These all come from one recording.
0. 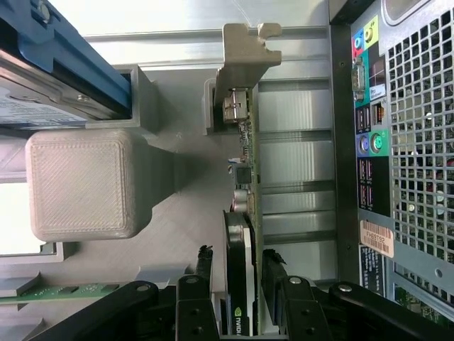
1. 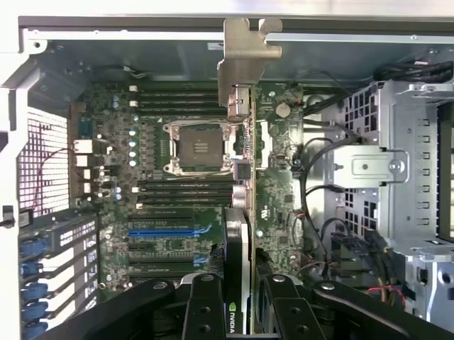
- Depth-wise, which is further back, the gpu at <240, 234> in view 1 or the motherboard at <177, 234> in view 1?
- The motherboard.
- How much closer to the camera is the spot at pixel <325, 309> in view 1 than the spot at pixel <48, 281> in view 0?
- 0.113 metres.
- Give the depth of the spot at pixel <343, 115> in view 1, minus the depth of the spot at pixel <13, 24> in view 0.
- 0.335 metres.
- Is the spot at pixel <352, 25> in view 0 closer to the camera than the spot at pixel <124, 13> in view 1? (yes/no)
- Yes.
